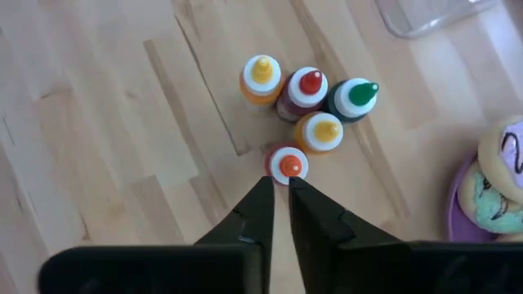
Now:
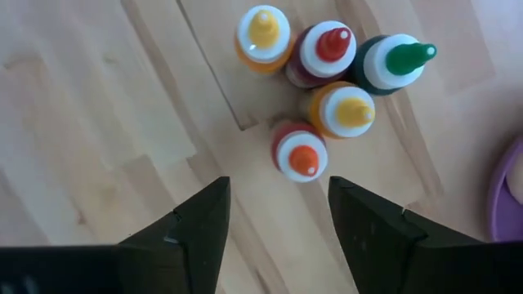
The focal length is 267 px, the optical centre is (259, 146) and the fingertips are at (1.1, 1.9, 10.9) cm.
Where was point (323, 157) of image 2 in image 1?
[305, 164]
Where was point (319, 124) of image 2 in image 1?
[302, 142]
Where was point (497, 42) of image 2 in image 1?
[438, 89]
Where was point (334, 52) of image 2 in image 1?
[312, 87]
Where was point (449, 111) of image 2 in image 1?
[408, 143]
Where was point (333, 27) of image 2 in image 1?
[311, 70]
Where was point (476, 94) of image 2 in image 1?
[428, 129]
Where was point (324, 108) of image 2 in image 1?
[306, 128]
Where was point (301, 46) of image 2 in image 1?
[288, 85]
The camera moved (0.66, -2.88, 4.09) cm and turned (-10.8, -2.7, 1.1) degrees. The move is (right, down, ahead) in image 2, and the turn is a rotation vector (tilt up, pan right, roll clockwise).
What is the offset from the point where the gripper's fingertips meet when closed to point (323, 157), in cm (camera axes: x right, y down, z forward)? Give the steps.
Match in image 1: (305, 164)
Lens distortion: small
With the camera's turn undone = (305, 164) rotated by (10.8, 2.7, -1.1) degrees = (318, 112)
Parallax in y = 112 - 157 = -45 px
Pixels from centre = 112 - 146 = -34 px
Depth = (focal length · move down - pixels from centre · move ahead) / parallax = (267 · (-2.88) - (-34) · 4.09) / (-45) = (-768.96 - (-139.06)) / (-45) = -629.9 / (-45) = 14.0 cm
Right of the camera = (x - centre x) · depth / focal length = (323 - 259) · 14.0 / 267 = 3.4 cm
Down from the camera = (y - centre y) · depth / focal length = (157 - 146) · 14.0 / 267 = 0.6 cm
From the fingertips = (right, down, depth) - fingertips = (3.4, 0.6, 14.0) - (1.1, 1.9, 10.9) = (2.3, -1.3, 3.1) cm
Between the fingers? no
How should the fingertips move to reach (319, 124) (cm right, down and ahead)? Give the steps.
Match in image 1: (302, 142)
Lens distortion: small
With the camera's turn undone = (302, 142) rotated by (10.8, 2.7, -1.1) degrees = (316, 90)
Parallax in y = 90 - 124 = -34 px
Pixels from centre = 90 - 146 = -56 px
Depth = (focal length · move down - pixels from centre · move ahead) / parallax = (267 · (-2.88) - (-56) · 4.09) / (-34) = (-768.96 - (-229.04)) / (-34) = -539.92 / (-34) = 15.9 cm
Right of the camera = (x - centre x) · depth / focal length = (319 - 259) · 15.9 / 267 = 3.6 cm
Down from the camera = (y - centre y) · depth / focal length = (124 - 146) · 15.9 / 267 = -1.3 cm
From the fingertips = (right, down, depth) - fingertips = (3.6, -1.3, 15.9) - (1.1, 1.9, 10.9) = (2.5, -3.2, 5.0) cm
Between the fingers? no
